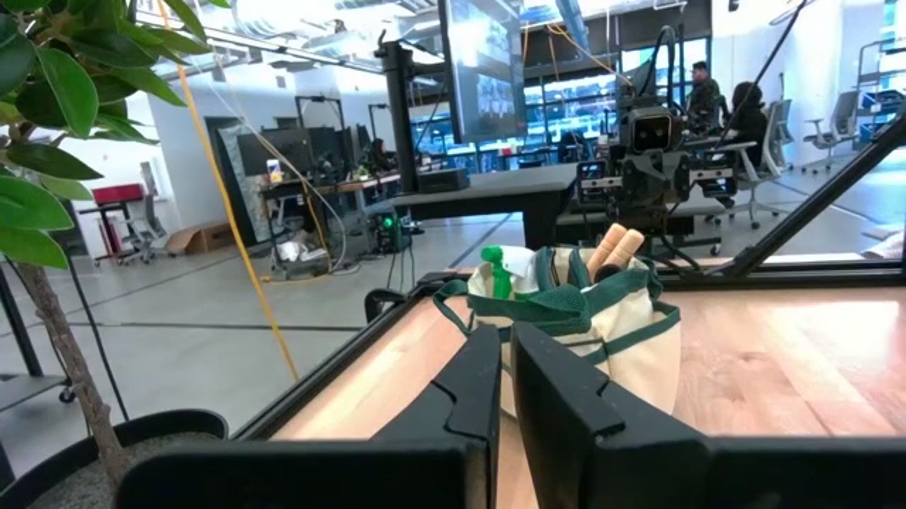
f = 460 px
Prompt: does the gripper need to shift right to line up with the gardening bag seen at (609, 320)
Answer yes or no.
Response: yes

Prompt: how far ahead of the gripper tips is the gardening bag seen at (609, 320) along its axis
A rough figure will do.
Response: 19 cm

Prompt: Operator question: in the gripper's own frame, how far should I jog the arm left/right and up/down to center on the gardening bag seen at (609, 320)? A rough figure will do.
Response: right 10 cm and down 10 cm

